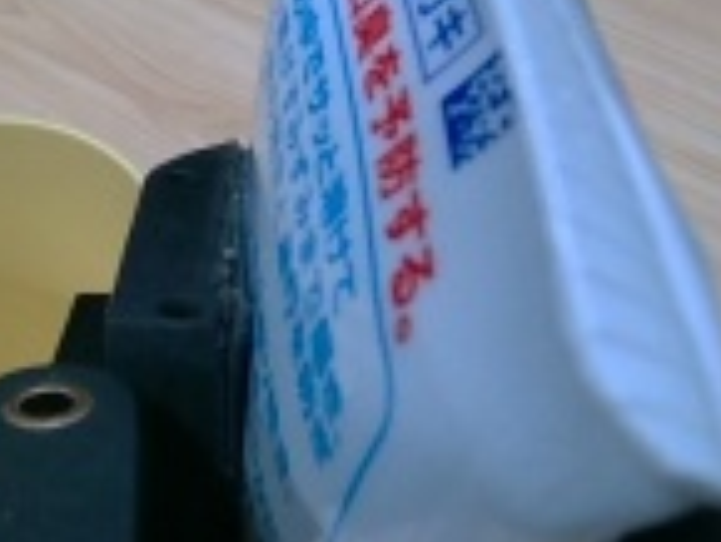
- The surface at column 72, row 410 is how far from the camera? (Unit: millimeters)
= 76
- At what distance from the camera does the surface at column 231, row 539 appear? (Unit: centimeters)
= 8.7
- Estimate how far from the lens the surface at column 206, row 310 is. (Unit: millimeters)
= 84
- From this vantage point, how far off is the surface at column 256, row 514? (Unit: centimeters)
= 8.6
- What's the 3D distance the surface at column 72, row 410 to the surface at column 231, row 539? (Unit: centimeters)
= 1.9
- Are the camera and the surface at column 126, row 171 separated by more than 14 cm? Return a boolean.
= True
